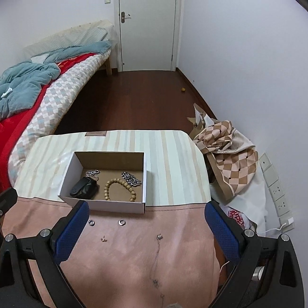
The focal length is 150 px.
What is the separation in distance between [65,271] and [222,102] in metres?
1.315

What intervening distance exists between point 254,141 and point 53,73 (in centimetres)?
133.8

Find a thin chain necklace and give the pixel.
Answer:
[157, 256]

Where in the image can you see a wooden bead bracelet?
(121,188)

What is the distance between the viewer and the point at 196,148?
1.411 ft

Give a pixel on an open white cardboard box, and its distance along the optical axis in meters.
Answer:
(67, 178), 0.279 meters

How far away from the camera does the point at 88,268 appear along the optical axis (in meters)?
0.208

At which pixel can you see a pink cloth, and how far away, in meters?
(171,260), 0.236 meters

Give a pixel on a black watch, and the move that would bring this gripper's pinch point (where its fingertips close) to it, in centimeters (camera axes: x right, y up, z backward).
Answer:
[83,187], offset (-14.4, -2.8, -15.3)

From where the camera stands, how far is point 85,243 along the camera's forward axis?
0.243 m

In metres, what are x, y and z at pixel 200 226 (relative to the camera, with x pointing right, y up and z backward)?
(0.105, -0.160, -0.287)

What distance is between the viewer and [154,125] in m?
1.189

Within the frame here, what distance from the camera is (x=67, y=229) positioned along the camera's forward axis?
6.6 cm

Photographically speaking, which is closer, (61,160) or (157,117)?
(61,160)

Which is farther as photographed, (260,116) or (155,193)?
(260,116)

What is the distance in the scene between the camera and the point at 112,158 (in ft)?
1.096

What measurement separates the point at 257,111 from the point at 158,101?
39.09 inches

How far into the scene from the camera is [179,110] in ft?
4.446

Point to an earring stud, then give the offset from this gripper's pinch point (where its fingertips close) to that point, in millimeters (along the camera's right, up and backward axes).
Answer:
[104,239], offset (-98, -136, -129)

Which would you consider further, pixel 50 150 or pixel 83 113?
pixel 83 113

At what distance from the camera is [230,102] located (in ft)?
3.056

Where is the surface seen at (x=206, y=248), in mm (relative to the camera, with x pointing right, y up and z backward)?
(119, -201, -254)

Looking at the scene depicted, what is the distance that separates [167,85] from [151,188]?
1.713 m
